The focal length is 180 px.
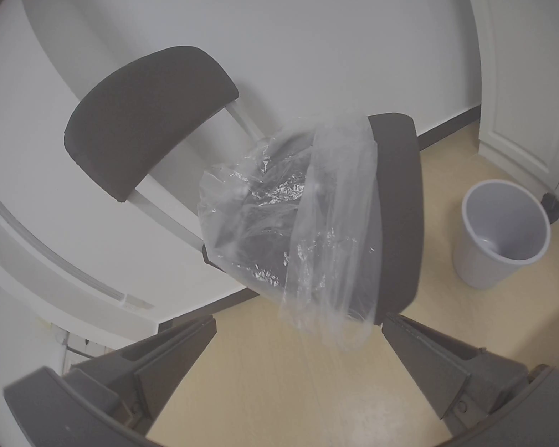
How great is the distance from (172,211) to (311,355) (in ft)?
1.93

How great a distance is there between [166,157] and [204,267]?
14.29 inches

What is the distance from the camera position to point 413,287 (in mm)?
133

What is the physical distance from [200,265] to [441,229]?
840 mm

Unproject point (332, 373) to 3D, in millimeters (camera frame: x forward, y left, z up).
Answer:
(439, -148, -452)

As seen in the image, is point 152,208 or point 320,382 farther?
point 320,382

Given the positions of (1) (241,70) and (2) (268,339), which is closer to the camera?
(1) (241,70)

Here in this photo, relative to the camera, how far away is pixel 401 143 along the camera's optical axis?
23.7 cm

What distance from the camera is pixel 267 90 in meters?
0.52

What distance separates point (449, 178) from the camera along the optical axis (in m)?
0.57

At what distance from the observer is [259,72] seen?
0.47 metres

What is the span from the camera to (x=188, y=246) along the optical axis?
36.3cm

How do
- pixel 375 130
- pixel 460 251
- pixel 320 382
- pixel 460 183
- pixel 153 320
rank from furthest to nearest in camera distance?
pixel 153 320 > pixel 460 183 > pixel 320 382 > pixel 460 251 > pixel 375 130

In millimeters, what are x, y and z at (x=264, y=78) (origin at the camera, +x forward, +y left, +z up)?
(490, 55, 454)

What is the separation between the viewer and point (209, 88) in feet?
1.18

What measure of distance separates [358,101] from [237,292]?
0.88m

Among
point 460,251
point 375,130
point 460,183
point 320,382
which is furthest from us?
point 460,183

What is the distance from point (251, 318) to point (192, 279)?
286 mm

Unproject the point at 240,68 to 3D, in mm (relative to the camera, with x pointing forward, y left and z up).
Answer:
(458, 130, 470)

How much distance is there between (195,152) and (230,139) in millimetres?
130

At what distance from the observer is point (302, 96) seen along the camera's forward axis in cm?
54.1

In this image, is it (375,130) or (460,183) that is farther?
(460,183)

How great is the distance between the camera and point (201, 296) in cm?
71.9
